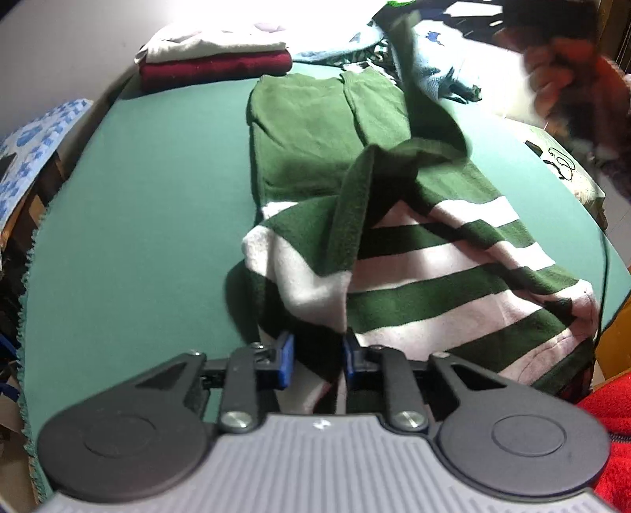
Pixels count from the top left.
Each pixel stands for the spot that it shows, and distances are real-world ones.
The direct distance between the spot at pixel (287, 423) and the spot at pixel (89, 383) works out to 0.17 m.
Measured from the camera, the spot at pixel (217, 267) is 0.20 m away.
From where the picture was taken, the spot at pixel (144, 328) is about 0.17 m away.
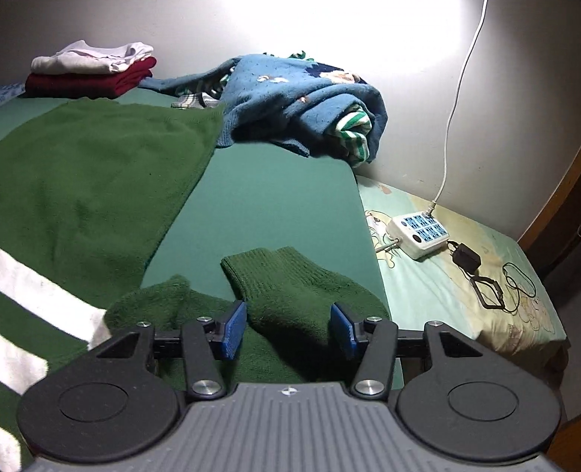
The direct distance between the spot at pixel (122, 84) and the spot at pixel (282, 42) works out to 0.36 m.
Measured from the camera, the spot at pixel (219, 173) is 0.31 m away.
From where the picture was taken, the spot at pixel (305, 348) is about 0.16 m away.
